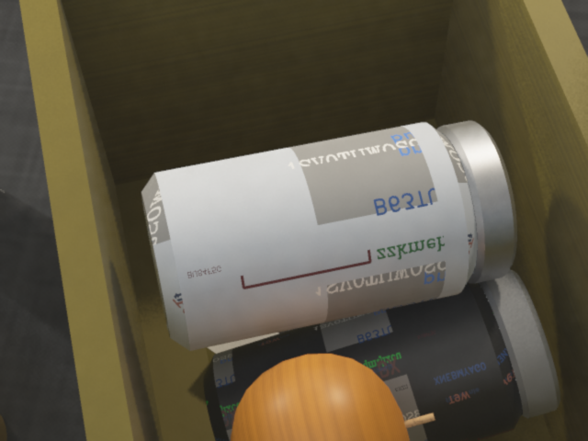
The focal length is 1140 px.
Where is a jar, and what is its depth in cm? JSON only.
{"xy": [328, 231], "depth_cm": 38.9}
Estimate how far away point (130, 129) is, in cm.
55.1
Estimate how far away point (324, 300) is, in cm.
39.9
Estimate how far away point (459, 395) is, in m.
0.419
